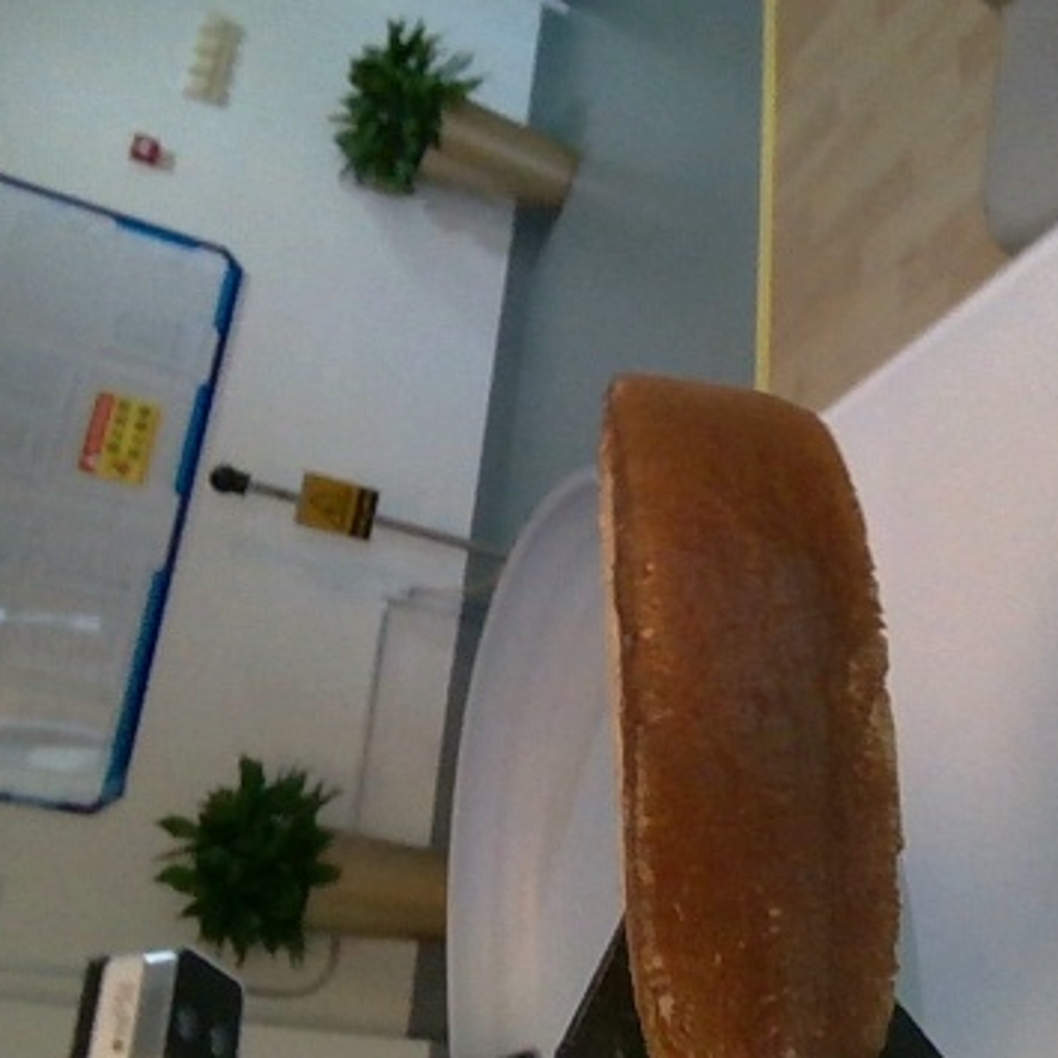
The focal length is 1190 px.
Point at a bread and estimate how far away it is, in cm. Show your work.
Pixel: (749, 627)
Opposite edges: (623, 866), (899, 849)
Size in the image = √((899 - 623)² + (866 - 849)²) = 277 px
True size ≈ 1.8 cm
Depth = focal length · true size / size in the image = 1190 · 1.8 / 277 = 7.7 cm
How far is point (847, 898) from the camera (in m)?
0.076
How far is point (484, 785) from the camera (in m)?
0.359
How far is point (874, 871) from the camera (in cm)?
7.7
